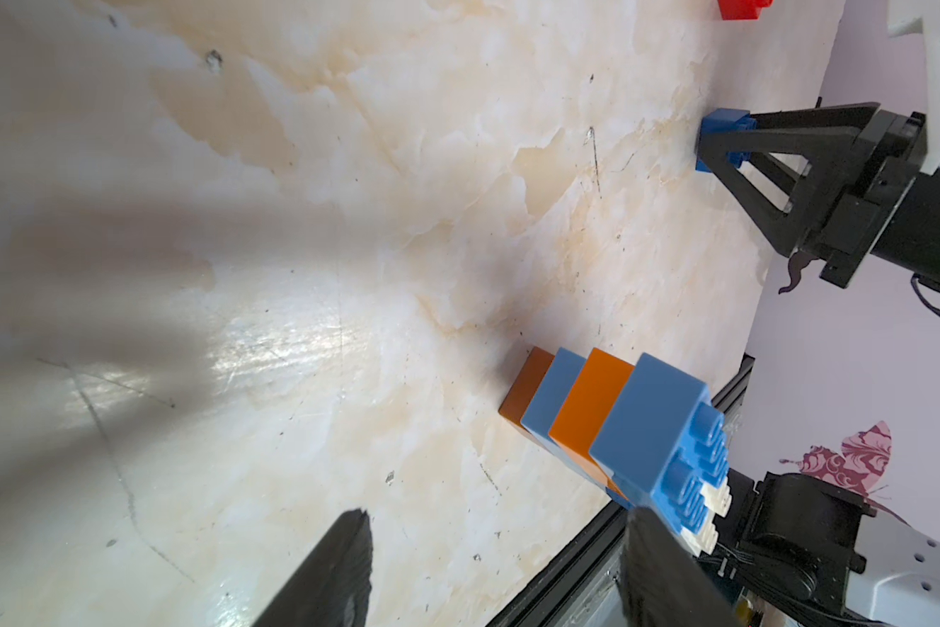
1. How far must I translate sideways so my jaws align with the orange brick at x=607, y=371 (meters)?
right: 0.039 m
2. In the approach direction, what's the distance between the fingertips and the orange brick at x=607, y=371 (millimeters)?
67 mm
